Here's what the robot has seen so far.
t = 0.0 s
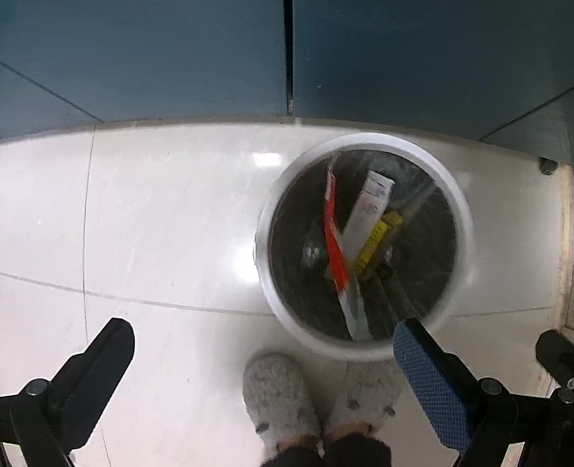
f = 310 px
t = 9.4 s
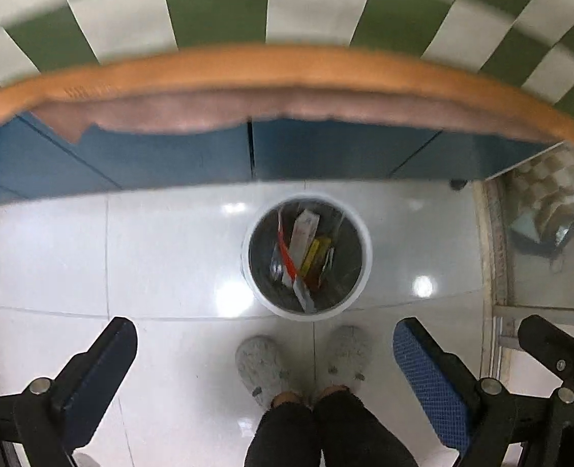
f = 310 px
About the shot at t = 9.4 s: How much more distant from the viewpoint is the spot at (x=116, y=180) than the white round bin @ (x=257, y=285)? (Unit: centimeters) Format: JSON {"estimate_cm": 11.8}
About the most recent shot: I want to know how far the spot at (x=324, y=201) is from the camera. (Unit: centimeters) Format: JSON {"estimate_cm": 61.6}
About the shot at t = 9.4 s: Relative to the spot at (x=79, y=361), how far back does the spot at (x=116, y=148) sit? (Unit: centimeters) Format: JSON {"estimate_cm": 41.2}
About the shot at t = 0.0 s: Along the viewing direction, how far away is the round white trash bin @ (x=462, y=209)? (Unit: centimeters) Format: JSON {"estimate_cm": 32.1}
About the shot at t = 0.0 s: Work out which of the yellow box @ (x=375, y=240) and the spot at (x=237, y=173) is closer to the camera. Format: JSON {"estimate": "yellow box @ (x=375, y=240)"}
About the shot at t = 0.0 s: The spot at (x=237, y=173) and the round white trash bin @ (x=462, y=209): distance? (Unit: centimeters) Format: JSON {"estimate_cm": 41.1}
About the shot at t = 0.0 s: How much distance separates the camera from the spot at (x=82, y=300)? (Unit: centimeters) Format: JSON {"estimate_cm": 60.6}
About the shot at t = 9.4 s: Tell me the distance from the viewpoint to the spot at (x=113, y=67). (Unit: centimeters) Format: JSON {"estimate_cm": 22.2}
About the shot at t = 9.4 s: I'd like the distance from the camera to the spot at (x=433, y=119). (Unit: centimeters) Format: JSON {"estimate_cm": 34.0}
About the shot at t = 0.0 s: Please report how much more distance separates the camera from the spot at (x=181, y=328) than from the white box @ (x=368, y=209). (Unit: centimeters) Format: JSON {"estimate_cm": 20.8}
